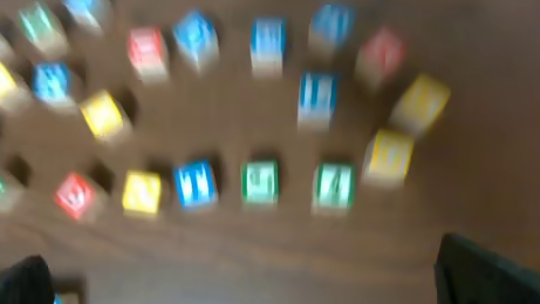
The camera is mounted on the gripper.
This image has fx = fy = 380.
Wiping the photo from its left edge toward its right edge, which gets reached sooner, the blue-bordered cube seen at <195, 176> or the block seen at <416, 112>?
the blue-bordered cube
If the picture were rotated 270 degrees clockwise, would the block seen at <416, 112> appear below or above the blue-bordered cube seen at <195, 176>?
above
